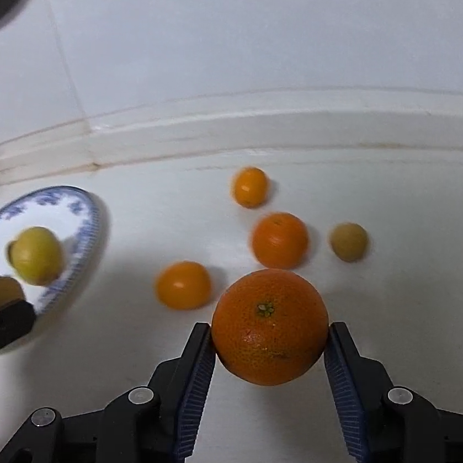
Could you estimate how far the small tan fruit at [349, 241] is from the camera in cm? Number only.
22.6
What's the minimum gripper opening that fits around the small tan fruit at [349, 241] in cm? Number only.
2.9
